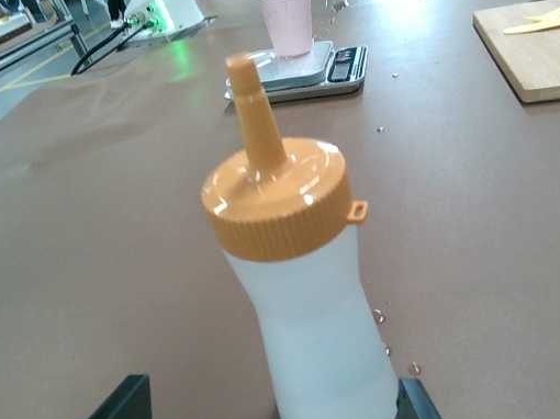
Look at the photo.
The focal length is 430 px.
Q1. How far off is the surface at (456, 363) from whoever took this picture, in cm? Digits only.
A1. 24

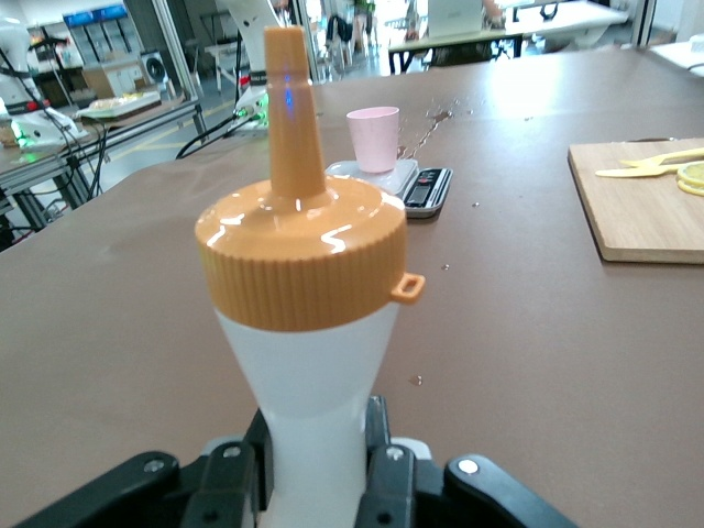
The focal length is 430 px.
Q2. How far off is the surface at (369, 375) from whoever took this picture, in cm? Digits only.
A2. 12

